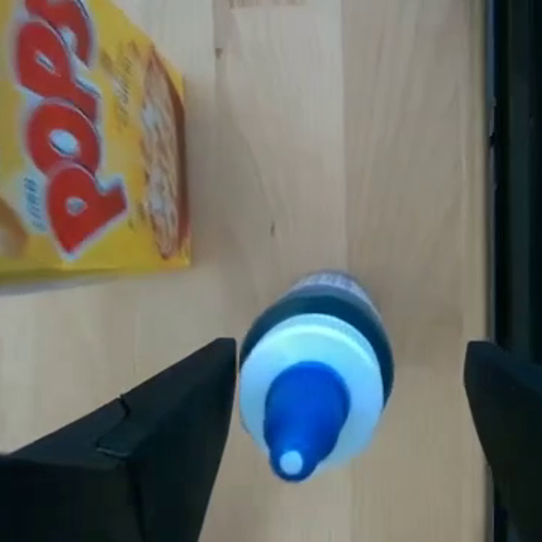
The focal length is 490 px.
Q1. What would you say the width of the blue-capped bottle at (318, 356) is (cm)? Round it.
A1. 4

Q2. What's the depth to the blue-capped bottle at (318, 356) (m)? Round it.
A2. 0.09

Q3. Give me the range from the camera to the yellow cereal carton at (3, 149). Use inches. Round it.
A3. 3

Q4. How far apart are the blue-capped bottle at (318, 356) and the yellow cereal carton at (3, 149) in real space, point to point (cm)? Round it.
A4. 7

